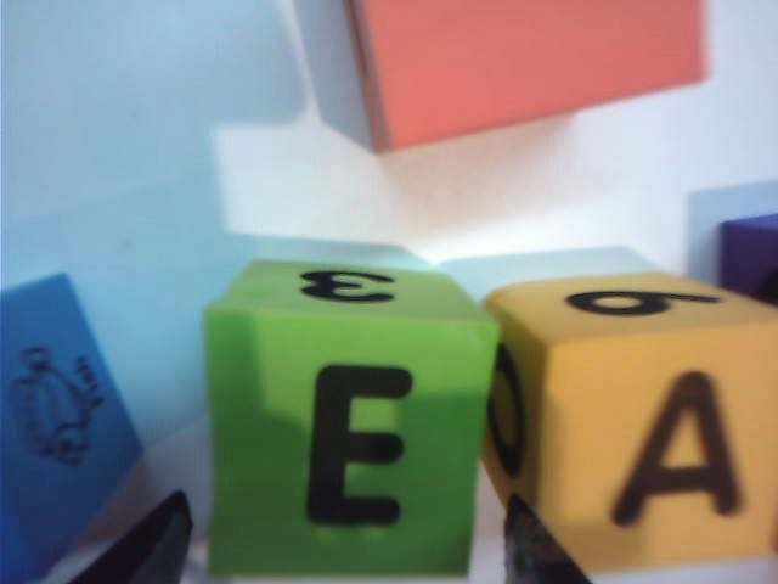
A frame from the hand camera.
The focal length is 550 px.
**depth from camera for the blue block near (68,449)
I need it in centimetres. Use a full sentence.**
In this image, the depth of the blue block near (68,449) is roughly 11.6 cm.

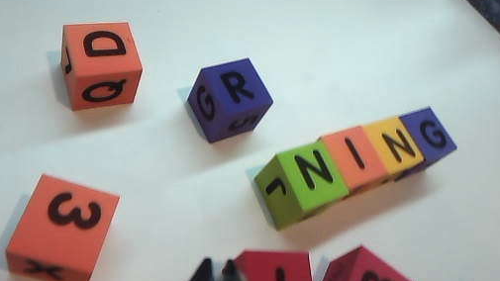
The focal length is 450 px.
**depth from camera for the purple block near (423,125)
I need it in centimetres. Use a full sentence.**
In this image, the depth of the purple block near (423,125) is roughly 45.4 cm.

